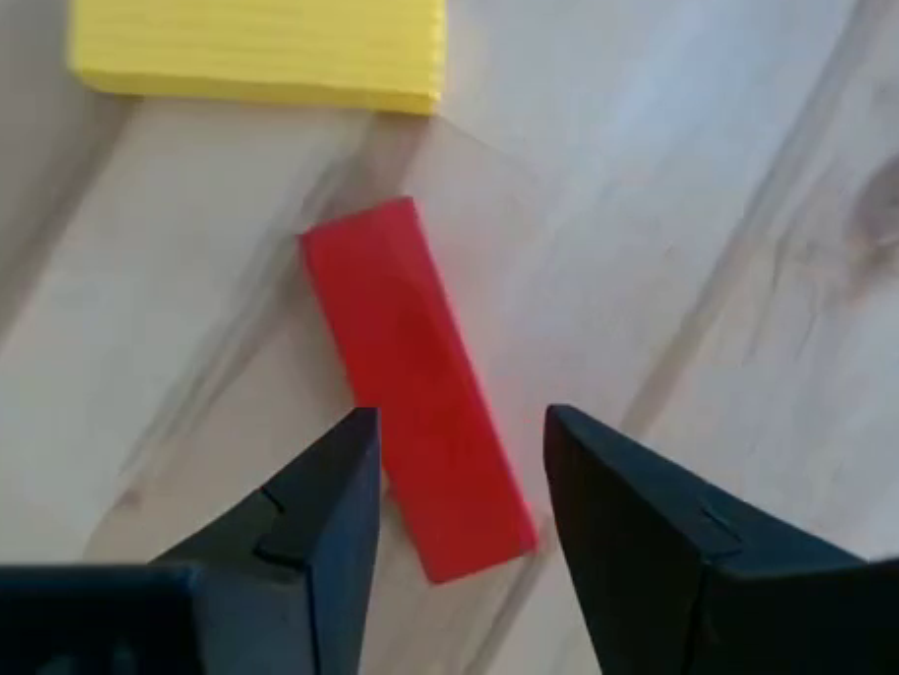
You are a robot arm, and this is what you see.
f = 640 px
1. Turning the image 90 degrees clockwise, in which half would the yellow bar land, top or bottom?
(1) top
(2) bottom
(1) top
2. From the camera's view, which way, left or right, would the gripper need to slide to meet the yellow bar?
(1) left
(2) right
(1) left
